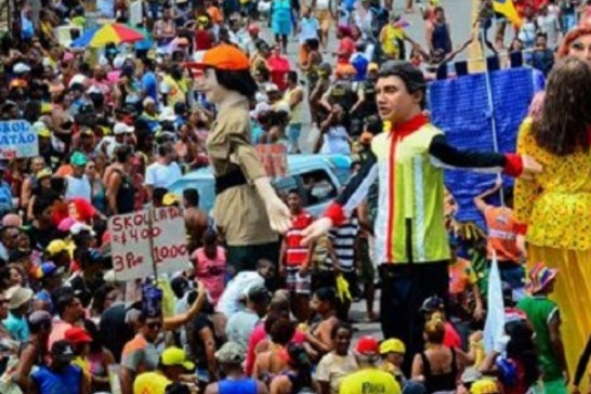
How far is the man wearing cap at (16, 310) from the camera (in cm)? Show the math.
Edge pixels: (20, 285), (14, 339)
Real size ~ 36.7 cm
Size in pixels = sqrt((20 - 14)**2 + (339 - 285)**2) = 54 px
Focal length ~ 2790 px
Depth = focal length * real size / size in pixels = 2790 * 36.7 / 54 = 1896.2 cm
